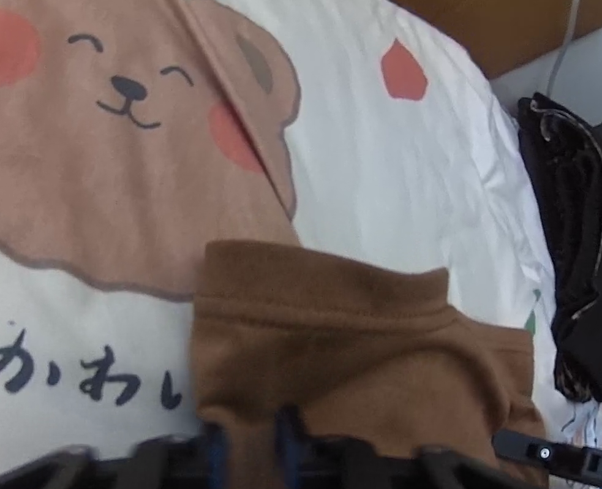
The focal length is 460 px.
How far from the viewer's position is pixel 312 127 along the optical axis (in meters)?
0.243

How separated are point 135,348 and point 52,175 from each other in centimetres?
6.7

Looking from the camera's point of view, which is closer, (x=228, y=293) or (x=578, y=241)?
(x=228, y=293)

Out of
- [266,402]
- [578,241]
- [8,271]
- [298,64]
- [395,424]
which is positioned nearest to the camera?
[8,271]

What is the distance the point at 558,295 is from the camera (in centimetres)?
40.8

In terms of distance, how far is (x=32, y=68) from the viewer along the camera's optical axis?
0.142 metres

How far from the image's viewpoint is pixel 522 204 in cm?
44.3

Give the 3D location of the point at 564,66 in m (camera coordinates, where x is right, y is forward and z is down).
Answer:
(0.339, 0.478, -0.238)

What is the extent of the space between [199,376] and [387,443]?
0.095 meters

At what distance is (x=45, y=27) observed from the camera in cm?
15.0

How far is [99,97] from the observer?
0.523ft

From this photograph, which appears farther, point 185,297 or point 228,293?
point 185,297

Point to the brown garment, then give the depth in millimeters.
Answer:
[346,345], 157 millimeters

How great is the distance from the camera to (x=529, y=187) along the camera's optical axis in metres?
0.456

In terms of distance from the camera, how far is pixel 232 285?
138 millimetres

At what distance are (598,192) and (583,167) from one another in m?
0.031

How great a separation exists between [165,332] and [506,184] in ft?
1.220

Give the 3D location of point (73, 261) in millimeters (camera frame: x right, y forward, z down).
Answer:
(-74, 135, 4)
